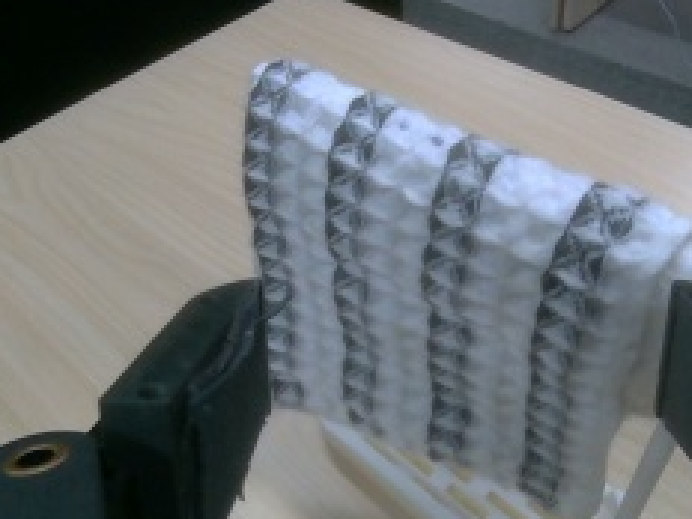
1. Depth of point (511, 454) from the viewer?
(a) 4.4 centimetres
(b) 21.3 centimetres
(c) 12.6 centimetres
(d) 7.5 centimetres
b
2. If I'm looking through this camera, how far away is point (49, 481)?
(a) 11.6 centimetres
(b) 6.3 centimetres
b
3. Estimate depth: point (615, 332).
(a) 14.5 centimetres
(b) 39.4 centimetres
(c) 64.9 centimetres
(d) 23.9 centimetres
a
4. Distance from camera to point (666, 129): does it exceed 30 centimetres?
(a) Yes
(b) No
a
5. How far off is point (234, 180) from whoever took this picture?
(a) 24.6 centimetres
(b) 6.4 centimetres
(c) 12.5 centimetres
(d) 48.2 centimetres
d
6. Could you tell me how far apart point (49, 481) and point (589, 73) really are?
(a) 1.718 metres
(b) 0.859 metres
a
